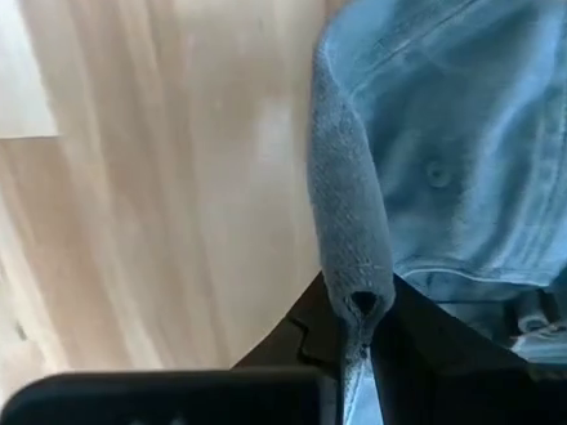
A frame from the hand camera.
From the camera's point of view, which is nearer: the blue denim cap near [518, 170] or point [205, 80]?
blue denim cap near [518, 170]
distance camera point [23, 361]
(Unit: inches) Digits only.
8.7
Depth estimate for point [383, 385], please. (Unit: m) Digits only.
0.082
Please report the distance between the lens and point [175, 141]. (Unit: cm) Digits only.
16.6
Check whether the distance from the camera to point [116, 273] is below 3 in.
nope
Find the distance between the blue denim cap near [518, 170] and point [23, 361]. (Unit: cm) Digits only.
24.4
